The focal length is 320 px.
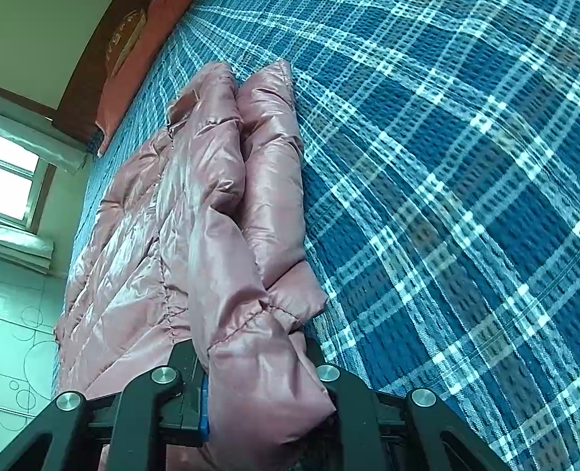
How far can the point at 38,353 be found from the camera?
1.758 meters

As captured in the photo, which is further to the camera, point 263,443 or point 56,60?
point 56,60

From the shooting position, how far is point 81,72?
1.430 metres

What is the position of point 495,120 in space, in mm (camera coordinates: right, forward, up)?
(77, 94, 41)

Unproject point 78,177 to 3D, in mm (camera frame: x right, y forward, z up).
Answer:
(-1459, 1852, 417)

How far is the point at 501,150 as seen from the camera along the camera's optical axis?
9.0 cm

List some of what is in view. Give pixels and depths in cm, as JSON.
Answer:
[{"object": "bedspread", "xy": [474, 148], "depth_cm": 9.9}]

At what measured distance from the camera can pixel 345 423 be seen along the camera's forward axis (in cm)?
6.3

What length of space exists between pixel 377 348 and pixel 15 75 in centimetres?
238.9

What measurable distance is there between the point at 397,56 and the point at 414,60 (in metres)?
0.013

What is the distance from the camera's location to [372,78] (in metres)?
0.152

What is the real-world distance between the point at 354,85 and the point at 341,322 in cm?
12.3

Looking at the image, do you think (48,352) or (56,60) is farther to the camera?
(48,352)

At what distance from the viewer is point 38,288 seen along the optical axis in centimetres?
206.0

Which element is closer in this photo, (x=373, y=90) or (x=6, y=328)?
(x=373, y=90)

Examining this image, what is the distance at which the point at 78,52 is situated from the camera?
1.409m

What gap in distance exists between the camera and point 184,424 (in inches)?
2.51

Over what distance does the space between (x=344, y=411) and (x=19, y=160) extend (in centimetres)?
267.5
